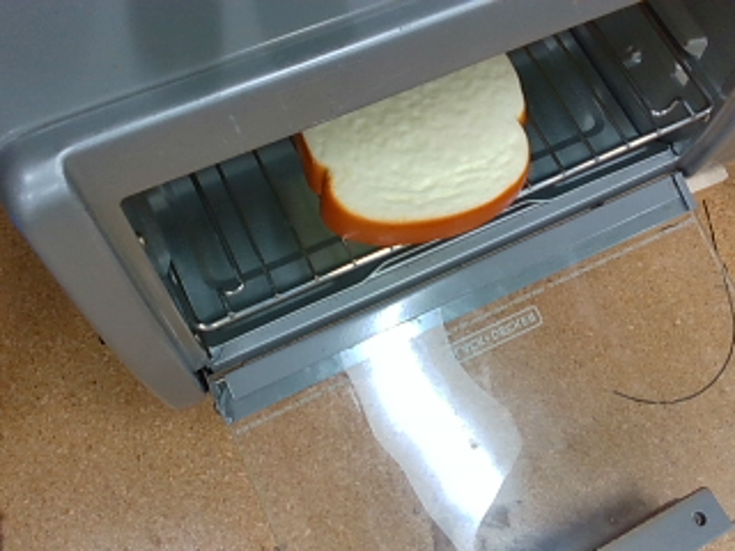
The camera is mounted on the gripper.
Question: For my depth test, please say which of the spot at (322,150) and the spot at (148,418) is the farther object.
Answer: the spot at (148,418)

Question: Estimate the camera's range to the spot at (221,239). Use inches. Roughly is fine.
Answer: around 14 inches

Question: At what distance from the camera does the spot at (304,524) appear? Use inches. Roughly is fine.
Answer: around 15 inches

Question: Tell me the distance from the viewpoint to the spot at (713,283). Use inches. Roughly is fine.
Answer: around 18 inches

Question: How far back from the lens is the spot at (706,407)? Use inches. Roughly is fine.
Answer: around 17 inches

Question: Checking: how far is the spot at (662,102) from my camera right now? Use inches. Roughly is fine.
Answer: around 15 inches

